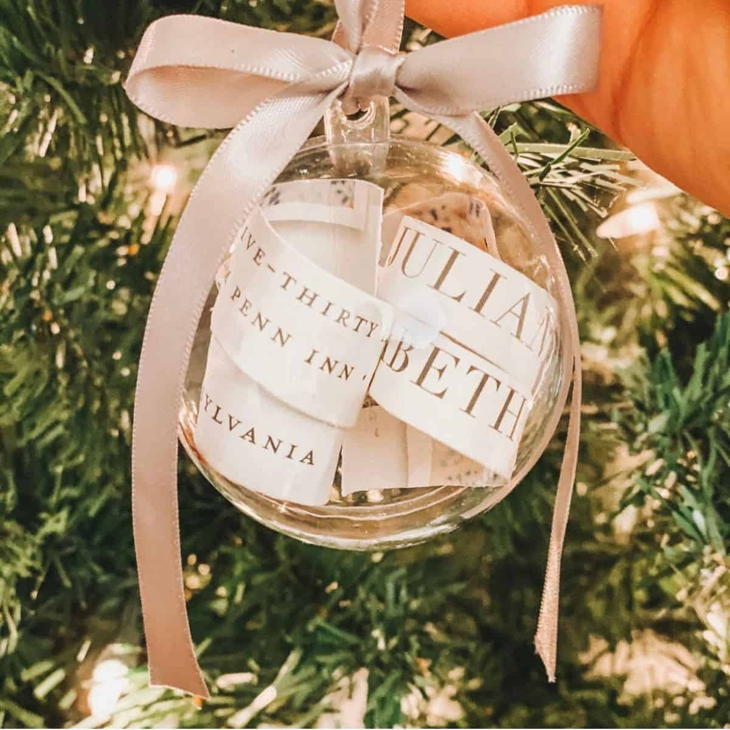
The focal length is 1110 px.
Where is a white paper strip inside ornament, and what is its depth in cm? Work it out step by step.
Location: (298, 327)
Edges: (236, 249), (361, 403)
Size in pixels = √((361 − 236)² + (403 − 249)²) = 198 px
Physical size ≈ 3.3 cm
Depth = focal length × physical size ÷ size in pixels = 1110 × 3.3 ÷ 198 = 18.5 cm
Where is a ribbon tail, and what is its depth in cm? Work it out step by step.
Location: (171, 361)
Edges: (154, 680), (263, 102)
Size in pixels = √((263 − 154)² + (680 − 102)²) = 588 px
Physical size ≈ 9.8 cm
Depth = focal length × physical size ÷ size in pixels = 1110 × 9.8 ÷ 588 = 18.5 cm
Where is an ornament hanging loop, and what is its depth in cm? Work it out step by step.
Location: (359, 138)
Edges: (351, 176), (371, 98)
Size in pixels = √((371 − 351)² + (176 − 98)²) = 81 px
Physical size ≈ 1.5 cm
Depth = focal length × physical size ÷ size in pixels = 1110 × 1.5 ÷ 81 = 20.6 cm
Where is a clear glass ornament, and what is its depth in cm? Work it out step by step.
Location: (416, 198)
Edges: (354, 548), (427, 143)
Size in pixels = √((427 − 354)² + (548 − 143)²) = 412 px
Physical size ≈ 8.0 cm
Depth = focal length × physical size ÷ size in pixels = 1110 × 8.0 ÷ 412 = 21.6 cm
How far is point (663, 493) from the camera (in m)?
0.263
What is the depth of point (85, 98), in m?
0.236
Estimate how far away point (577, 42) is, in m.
0.179
